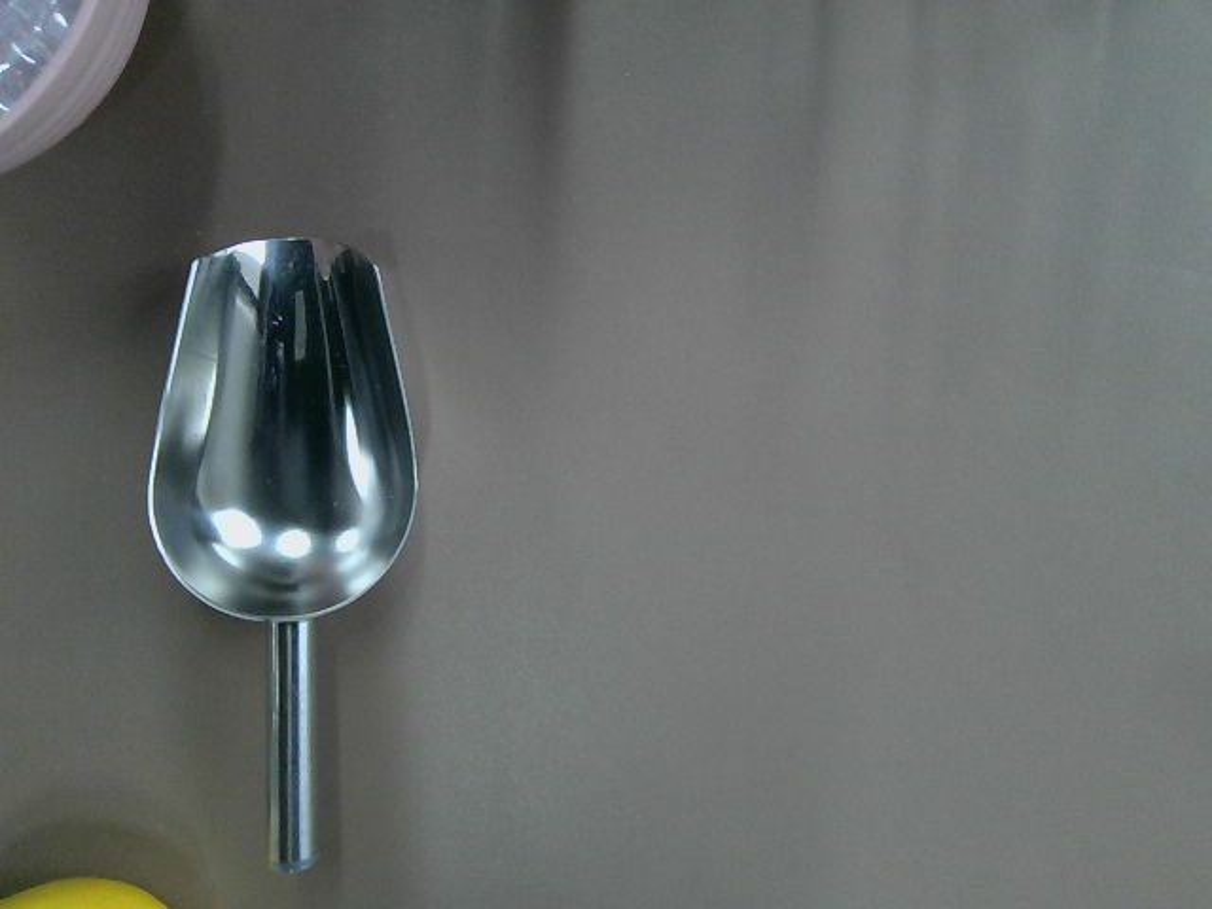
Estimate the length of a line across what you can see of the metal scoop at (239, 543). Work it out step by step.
True span ≈ 8.6 cm
Endpoints: (152, 529), (389, 569)
Span in pixels = √((389 - 152)² + (569 - 529)²) = 240 px
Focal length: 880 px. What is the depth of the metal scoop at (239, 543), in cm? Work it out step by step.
Depth = focal length × true span / span in pixels = 880 × 8.6 / 240 = 31.5 cm
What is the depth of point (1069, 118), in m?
0.368
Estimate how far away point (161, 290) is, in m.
0.349
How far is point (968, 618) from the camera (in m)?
0.394
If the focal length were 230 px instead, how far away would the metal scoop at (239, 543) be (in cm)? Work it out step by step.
Depth = focal length × true span / span in pixels = 230 × 8.6 / 240 = 8.2 cm
